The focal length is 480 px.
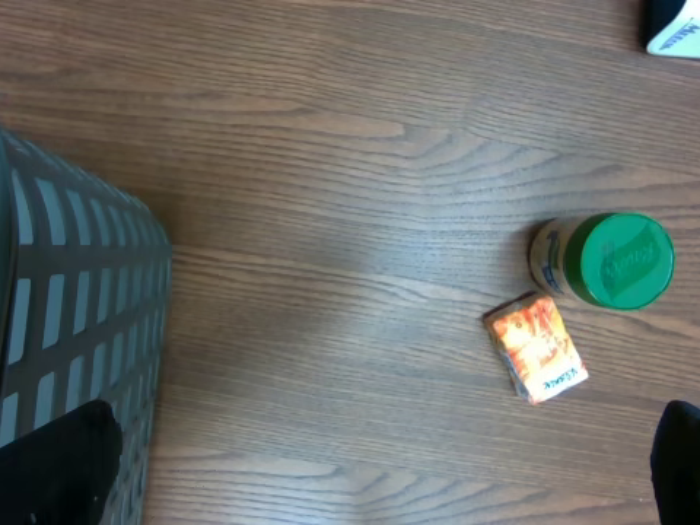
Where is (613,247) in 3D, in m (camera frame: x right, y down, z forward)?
(0.172, -0.010, 0.305)

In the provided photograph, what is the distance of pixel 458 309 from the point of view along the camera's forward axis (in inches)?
15.31

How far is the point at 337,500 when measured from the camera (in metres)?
0.394

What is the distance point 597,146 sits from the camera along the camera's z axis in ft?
1.266

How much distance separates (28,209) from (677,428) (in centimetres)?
17.9

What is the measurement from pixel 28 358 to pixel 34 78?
0.309m

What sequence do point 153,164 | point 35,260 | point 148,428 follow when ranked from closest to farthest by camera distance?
point 35,260 → point 148,428 → point 153,164

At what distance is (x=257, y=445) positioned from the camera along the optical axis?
15.33 inches

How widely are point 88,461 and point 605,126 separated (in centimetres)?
42.3

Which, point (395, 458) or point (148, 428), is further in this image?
point (395, 458)

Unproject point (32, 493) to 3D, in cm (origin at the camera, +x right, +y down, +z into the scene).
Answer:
(-4.7, 3.4, 7.1)

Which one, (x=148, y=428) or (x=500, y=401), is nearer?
(x=148, y=428)

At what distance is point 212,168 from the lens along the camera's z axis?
14.81 inches

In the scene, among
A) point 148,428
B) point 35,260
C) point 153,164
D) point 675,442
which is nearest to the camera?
point 675,442

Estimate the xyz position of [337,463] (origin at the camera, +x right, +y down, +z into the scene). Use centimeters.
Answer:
(-1.0, 16.7, 39.3)

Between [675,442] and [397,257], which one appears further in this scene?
[397,257]

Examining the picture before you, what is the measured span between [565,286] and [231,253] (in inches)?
10.05

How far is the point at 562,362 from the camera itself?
36.2 cm

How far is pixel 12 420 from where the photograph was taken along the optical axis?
0.148 metres

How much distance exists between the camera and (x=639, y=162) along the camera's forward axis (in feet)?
1.273

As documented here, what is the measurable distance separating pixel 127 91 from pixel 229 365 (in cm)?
23.0

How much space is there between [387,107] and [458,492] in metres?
0.326

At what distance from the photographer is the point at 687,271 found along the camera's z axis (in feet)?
1.293
